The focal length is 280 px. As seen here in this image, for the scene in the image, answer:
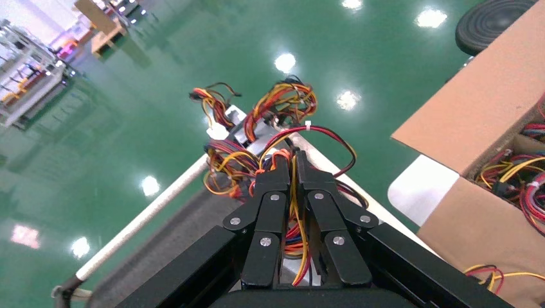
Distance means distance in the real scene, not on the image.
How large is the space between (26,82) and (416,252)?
7.690 meters

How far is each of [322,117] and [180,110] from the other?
1.635 metres

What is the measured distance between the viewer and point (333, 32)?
7.393ft

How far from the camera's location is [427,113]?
0.486 meters

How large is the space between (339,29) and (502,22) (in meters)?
1.268

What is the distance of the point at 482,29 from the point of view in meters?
1.142

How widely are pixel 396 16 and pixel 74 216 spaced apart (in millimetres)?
3328

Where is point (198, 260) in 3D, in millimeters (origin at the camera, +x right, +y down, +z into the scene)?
(-23, 32, 86)

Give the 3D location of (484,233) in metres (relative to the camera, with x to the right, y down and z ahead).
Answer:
(0.272, 0.098, 0.356)

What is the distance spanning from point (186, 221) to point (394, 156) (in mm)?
1200

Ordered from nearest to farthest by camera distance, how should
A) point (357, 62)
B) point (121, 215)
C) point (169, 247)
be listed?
point (169, 247), point (357, 62), point (121, 215)

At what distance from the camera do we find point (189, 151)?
2535 millimetres

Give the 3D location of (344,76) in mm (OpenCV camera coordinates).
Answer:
(501, -574, 1964)

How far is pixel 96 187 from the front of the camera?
9.200 feet

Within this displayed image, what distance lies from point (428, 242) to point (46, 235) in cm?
345.3

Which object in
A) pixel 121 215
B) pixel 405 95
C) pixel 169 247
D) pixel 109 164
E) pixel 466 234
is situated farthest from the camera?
pixel 109 164

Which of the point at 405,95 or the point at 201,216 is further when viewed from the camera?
the point at 405,95

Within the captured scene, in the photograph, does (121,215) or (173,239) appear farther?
(121,215)

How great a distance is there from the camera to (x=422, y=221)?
64.6cm

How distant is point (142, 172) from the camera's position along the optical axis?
264.5 centimetres

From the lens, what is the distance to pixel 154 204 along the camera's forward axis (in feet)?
2.220

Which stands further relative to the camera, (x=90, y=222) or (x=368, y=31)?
(x=90, y=222)

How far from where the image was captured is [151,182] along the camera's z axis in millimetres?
2535
